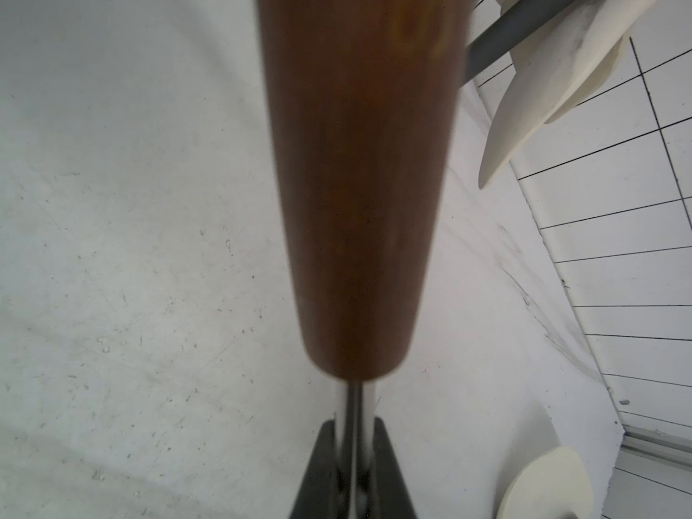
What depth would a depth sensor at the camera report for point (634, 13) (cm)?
It's roughly 14.8 cm from the lens.
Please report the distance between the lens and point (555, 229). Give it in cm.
Roughly 44.3 cm.
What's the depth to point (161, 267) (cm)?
About 19.1 cm.
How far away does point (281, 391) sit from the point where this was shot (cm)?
21.8 cm or so.
